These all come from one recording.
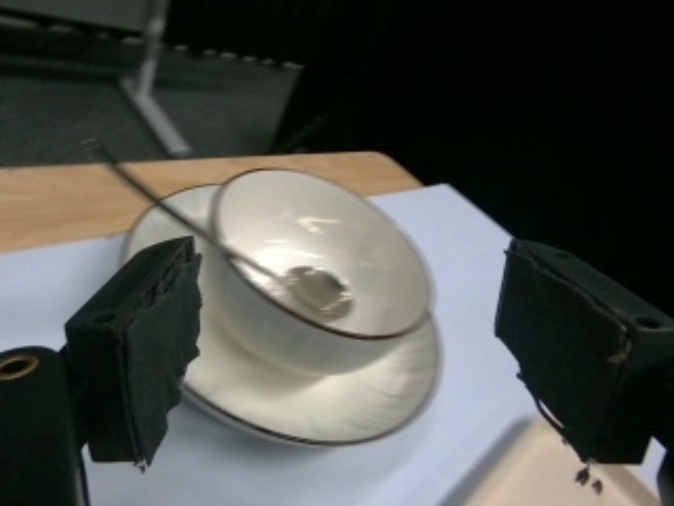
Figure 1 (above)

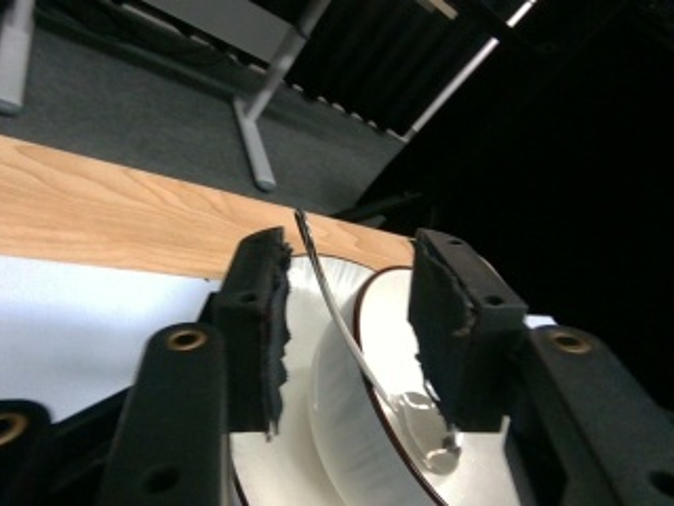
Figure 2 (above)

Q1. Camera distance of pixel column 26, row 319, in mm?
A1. 159 mm.

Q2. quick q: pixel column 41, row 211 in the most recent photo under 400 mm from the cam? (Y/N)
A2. Y.

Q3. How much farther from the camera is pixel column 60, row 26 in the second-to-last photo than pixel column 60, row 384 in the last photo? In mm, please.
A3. 1561 mm.

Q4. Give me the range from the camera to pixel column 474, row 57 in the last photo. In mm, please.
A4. 2461 mm.

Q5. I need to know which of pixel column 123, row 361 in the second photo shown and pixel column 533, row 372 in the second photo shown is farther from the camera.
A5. Pixel column 123, row 361 in the second photo shown.

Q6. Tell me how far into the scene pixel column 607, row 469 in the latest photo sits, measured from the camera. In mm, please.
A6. 52 mm.

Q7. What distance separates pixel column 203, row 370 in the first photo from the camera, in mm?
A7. 208 mm.

